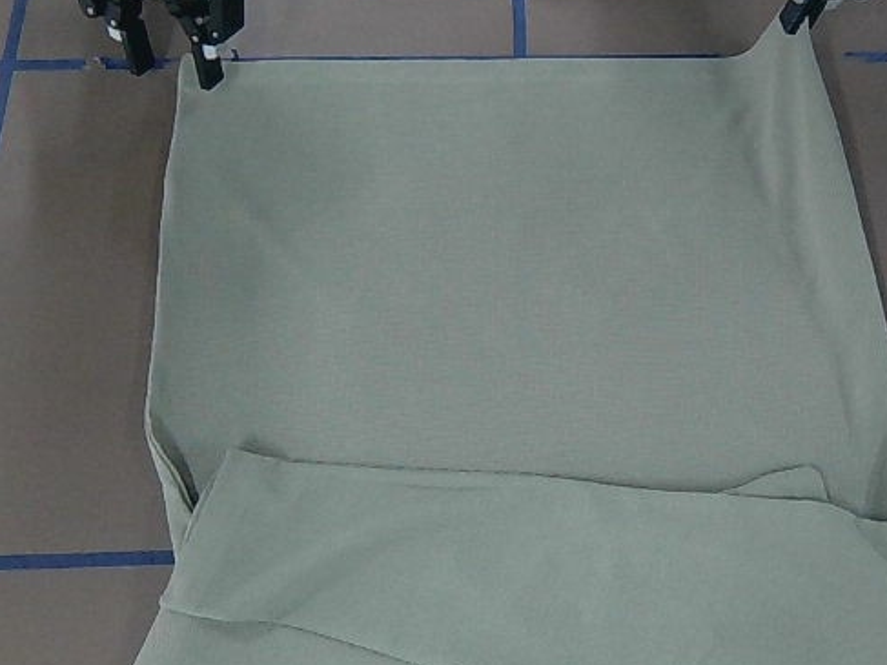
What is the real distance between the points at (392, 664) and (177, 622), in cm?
13.5
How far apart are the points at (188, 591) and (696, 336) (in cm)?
38.1
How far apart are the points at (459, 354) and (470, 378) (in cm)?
2.0
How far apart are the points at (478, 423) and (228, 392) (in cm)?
17.3
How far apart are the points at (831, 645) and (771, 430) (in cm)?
15.4
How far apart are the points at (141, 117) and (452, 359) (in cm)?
32.2
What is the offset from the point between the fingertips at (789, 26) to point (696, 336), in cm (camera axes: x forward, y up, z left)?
-4.9, -23.5, 7.3
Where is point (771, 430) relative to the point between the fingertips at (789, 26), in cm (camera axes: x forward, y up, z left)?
-7.1, -30.2, 2.3
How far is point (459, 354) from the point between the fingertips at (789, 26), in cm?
35.1
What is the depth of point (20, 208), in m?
0.922
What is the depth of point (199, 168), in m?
0.934
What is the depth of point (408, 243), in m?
0.921
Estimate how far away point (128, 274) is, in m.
0.906
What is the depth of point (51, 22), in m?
0.991
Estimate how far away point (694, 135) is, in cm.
97.1
